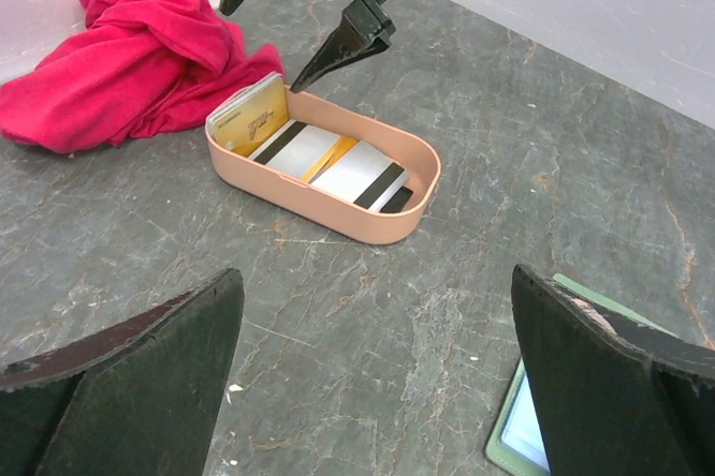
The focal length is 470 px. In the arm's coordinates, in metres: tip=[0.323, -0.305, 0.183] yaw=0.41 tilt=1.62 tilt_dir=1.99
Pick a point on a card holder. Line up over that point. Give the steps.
Card holder: at (376, 228)
Spot straight below the gripper: (345, 444)
Error right in the picture: about 0.014 m
Error up in the picture: about 0.143 m
Picture right, in the arm's axes = (cos(yaw), sin(yaw)) = (cos(0.41), sin(0.41)) = (0.917, 0.399)
Picture up, in the arm's axes = (-sin(yaw), cos(yaw)) = (-0.399, 0.917)
Move = error right * picture right + error up * picture up = 0.014 * (0.917, 0.399) + 0.143 * (-0.399, 0.917) = (-0.044, 0.137) m
Target = tip + move = (0.323, -0.305) + (-0.044, 0.137) = (0.279, -0.168) m
Distance to move = sqrt((-0.044)^2 + 0.137^2) = 0.144 m
Lined up already (within 0.02 m)? 0.144 >= 0.02, so no
